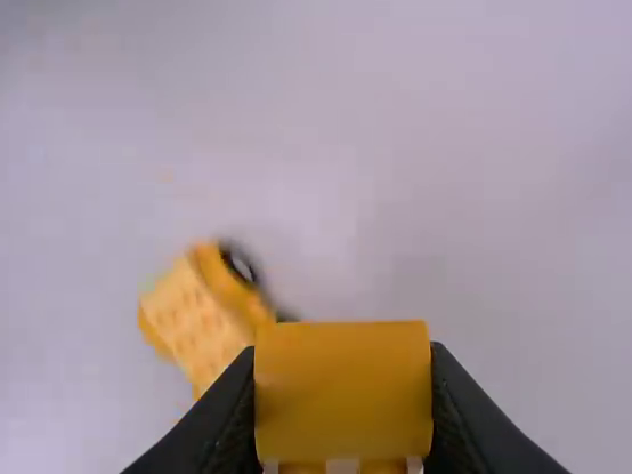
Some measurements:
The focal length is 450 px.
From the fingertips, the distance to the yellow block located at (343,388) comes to 0.7 inches.
